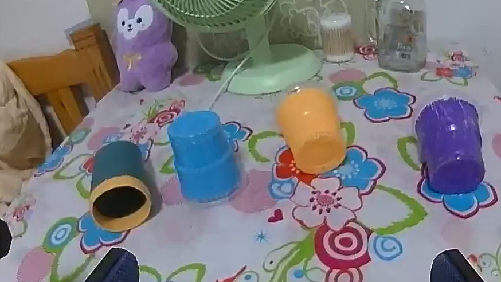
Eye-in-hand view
Which has the narrower real-world width, the purple plush bunny or the blue cup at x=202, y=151?
Answer: the blue cup
In terms of distance from the camera, is the blue cup closer or farther than the purple plush bunny?
Answer: closer
is the purple plush bunny down or up from the blue cup in the photo? one word answer
Answer: up
left or right: which way must the purple plush bunny shift to be centred horizontally in the frame?
Answer: right
